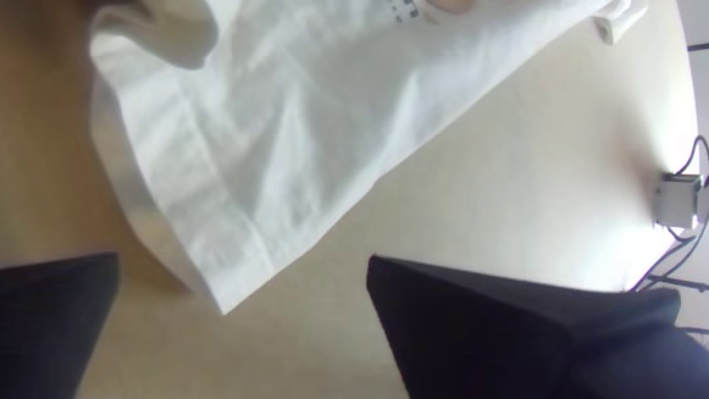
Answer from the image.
<question>How far from the camera would you say pixel x=237, y=282 is? In cm, please.</question>
<answer>16.9 cm</answer>
<question>From the camera, how far is pixel x=49, y=139? In cm, please.</question>
<answer>14.2 cm</answer>
<question>please estimate depth for pixel x=57, y=233
In cm, please.</question>
<answer>14.7 cm</answer>
<question>I'd like the distance from the camera to pixel x=176, y=9. In cm, please.</question>
<answer>12.0 cm</answer>
<question>Could you estimate how far pixel x=123, y=336 is from the camera? In cm, please.</question>
<answer>16.6 cm</answer>
